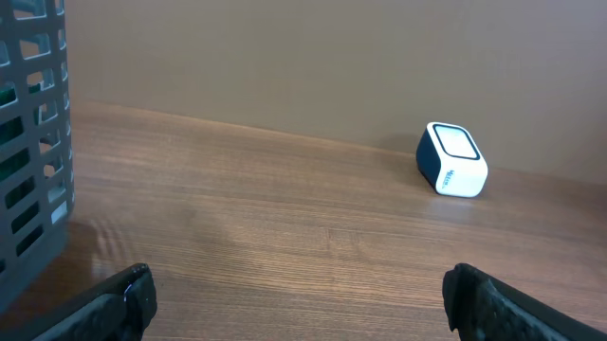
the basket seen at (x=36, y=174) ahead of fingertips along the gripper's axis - 12cm.
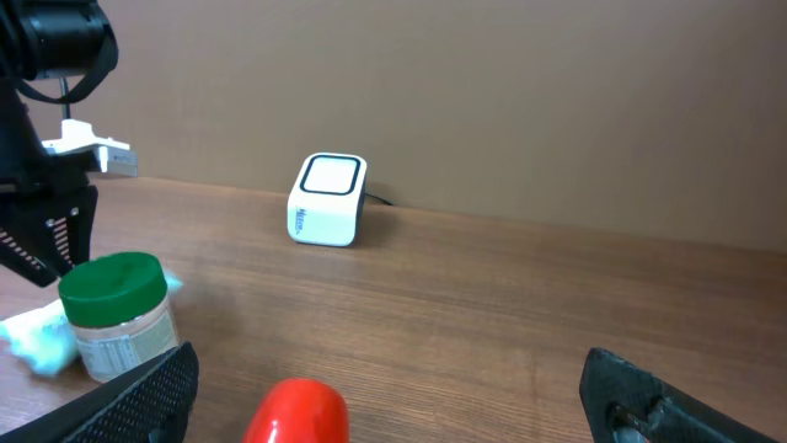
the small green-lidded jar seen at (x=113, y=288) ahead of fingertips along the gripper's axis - 16cm.
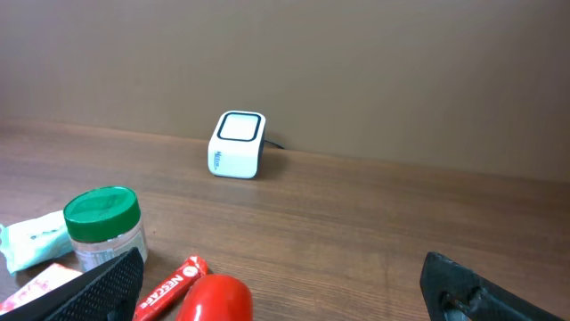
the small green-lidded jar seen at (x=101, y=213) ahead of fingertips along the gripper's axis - 16cm.
